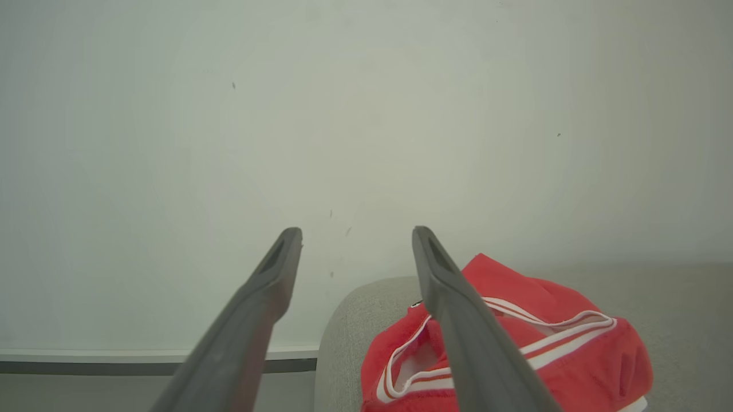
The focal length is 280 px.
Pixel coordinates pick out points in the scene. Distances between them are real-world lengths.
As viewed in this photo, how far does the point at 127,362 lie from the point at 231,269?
31.4 cm

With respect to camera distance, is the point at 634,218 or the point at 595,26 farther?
the point at 634,218

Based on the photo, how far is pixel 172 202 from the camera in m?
0.45

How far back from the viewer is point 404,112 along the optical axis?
440 millimetres

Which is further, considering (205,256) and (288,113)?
(205,256)

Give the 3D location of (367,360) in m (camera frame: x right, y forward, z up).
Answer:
(0.000, 0.244, -0.118)

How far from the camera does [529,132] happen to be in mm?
475

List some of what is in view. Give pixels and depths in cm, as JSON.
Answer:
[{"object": "striped garment", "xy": [544, 344], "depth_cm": 17.9}]

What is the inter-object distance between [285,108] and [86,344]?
0.62 m

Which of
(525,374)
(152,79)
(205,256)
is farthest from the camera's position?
(205,256)

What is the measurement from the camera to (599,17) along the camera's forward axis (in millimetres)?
409

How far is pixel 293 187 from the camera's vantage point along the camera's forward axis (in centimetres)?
46.4

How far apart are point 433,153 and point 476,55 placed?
16.0 cm

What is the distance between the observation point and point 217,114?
41.0 centimetres

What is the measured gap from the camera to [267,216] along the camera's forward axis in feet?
1.56

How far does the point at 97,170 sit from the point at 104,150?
3.6 centimetres

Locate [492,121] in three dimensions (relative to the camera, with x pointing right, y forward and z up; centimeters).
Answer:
(21.3, 46.1, 18.2)

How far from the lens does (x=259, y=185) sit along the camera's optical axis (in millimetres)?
456
